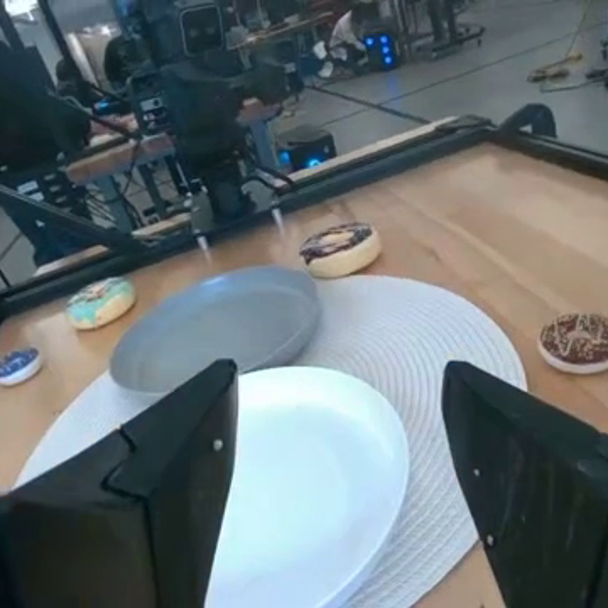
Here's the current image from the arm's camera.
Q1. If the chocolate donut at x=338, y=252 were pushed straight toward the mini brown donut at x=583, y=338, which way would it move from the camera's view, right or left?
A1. Right.

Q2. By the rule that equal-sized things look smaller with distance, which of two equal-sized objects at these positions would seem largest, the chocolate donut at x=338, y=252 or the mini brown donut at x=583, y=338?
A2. The mini brown donut.

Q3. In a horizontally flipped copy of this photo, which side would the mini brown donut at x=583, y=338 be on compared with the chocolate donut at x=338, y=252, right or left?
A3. Left.

